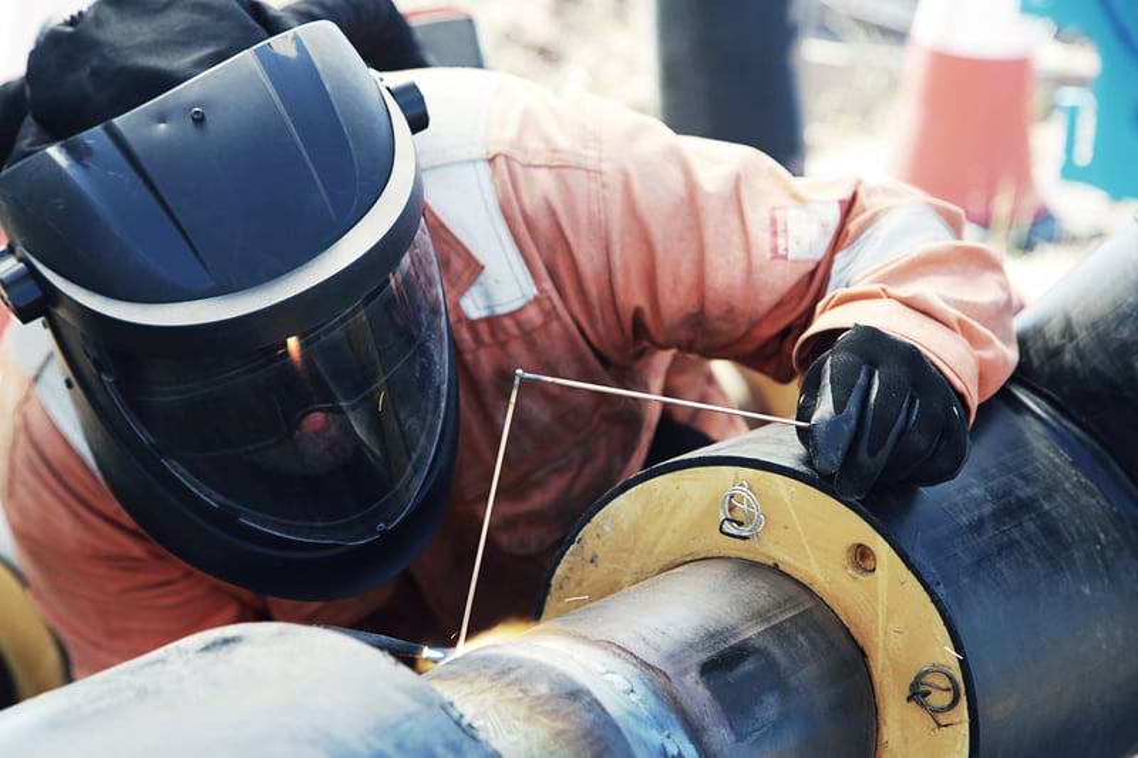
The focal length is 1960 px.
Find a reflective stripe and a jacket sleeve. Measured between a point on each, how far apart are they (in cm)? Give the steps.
Reflective stripe: pixel (470, 185), depth ≈ 147.5 cm
Jacket sleeve: pixel (738, 248), depth ≈ 143.4 cm
Gap across the image ≈ 20.5 cm
Depth gap = 147.5 - 143.4 = 4.1 cm
Total distance = √(gap across the image² + depth gap²) = √(20.5² + 4.1²) = 20.9 cm
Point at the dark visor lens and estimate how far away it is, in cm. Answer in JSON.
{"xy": [307, 413], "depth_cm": 136.5}
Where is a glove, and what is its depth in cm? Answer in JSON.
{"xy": [879, 414], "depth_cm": 120.1}
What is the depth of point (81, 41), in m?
1.358
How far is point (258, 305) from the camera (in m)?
1.271
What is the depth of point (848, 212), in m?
1.462
